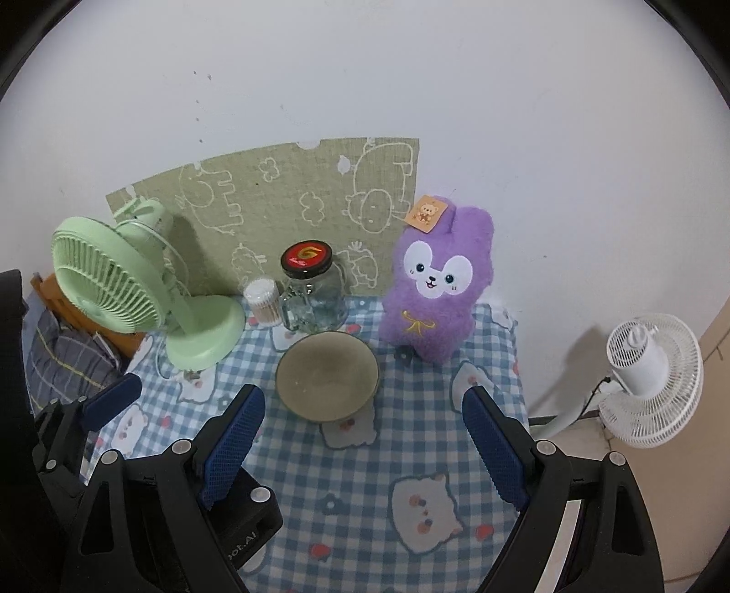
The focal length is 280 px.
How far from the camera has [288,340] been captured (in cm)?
45.3

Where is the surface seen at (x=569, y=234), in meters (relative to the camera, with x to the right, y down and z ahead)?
(0.334, -0.128, 0.353)

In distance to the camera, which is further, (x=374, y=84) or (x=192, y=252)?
(x=192, y=252)

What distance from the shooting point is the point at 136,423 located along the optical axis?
339 millimetres

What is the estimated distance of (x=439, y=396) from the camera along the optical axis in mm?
371

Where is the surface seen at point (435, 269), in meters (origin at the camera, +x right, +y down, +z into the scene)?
(0.090, -0.054, 0.338)

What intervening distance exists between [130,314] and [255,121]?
0.954ft

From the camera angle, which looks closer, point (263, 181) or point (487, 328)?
point (263, 181)

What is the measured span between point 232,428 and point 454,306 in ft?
1.020

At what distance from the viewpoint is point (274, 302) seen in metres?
0.449

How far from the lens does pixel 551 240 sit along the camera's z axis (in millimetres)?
369

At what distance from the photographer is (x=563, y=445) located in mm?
888

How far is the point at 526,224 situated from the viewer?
359 mm

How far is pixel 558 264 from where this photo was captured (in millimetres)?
399

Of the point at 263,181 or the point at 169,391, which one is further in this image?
the point at 169,391

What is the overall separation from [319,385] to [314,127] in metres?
0.338

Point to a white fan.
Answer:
(648, 379)

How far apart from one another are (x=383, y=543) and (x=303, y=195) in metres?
0.463
